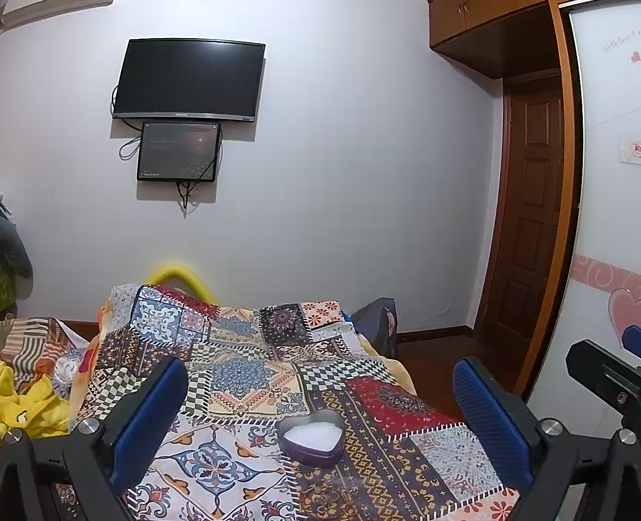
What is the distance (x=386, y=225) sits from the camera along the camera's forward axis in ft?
6.103

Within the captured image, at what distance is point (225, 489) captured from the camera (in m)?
0.291

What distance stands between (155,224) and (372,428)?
4.659 feet

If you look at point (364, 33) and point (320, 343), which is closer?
point (320, 343)

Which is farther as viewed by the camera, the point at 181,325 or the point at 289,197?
the point at 289,197

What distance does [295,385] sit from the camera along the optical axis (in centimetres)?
55.4

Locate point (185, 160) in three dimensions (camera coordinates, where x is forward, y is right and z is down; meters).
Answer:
(1.354, -0.640, -0.478)

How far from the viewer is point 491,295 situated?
2057 millimetres

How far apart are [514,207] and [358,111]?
1.238m

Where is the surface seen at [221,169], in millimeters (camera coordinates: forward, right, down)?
(1490, -497, -460)

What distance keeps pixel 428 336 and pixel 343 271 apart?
89.3 centimetres

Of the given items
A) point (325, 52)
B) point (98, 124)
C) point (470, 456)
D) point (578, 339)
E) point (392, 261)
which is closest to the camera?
point (470, 456)

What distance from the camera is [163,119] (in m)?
1.290

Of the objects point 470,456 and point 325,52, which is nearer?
point 470,456

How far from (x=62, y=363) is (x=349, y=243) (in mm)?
1526

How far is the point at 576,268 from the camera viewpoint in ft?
3.106

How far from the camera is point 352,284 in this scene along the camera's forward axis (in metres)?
1.876

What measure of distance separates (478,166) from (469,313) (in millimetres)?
1131

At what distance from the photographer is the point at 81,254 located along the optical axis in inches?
51.90

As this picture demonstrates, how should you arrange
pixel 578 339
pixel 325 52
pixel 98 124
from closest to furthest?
pixel 578 339, pixel 98 124, pixel 325 52

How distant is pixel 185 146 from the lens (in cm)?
134.0

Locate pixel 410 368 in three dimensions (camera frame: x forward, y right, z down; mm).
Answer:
(1814, 551, 660)

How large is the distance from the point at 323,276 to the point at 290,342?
2.925 feet
